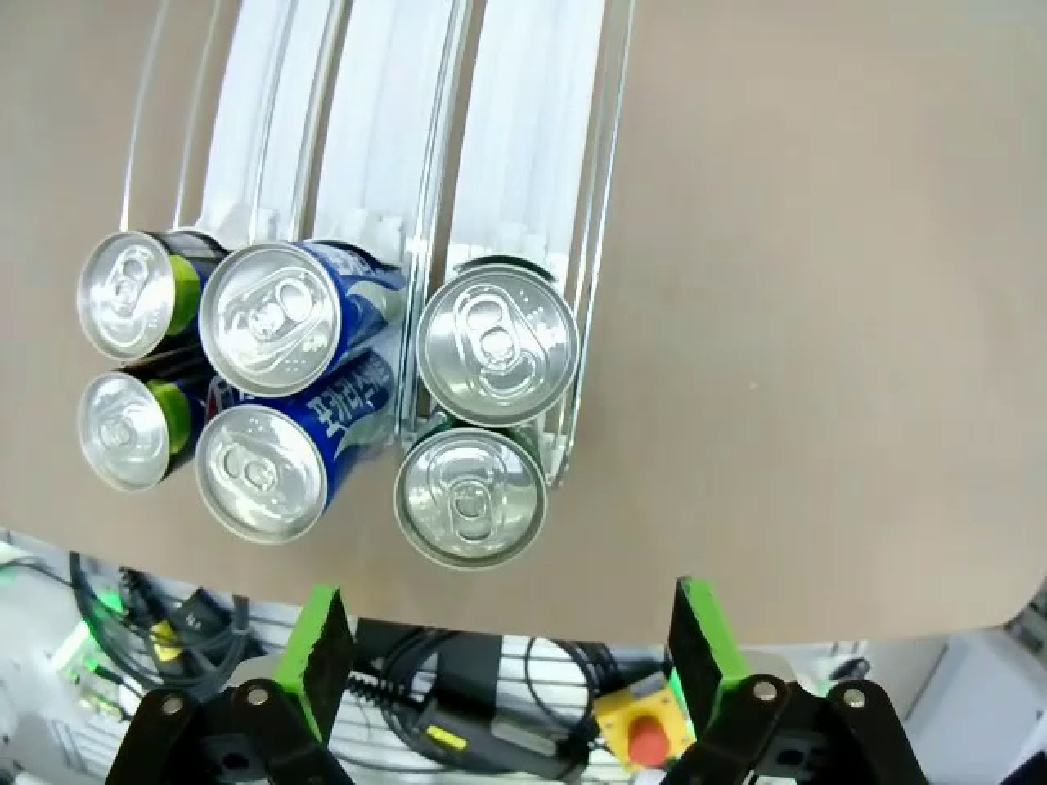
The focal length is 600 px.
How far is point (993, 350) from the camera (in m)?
0.334
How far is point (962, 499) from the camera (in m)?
0.360
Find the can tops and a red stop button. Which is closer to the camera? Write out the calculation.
Can tops: at (494, 344), depth ≈ 18.4 cm
Red stop button: at (650, 741), depth ≈ 45.3 cm
Comparison: 18.4 < 45.3
Closer to the camera: can tops
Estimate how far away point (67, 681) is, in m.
0.455
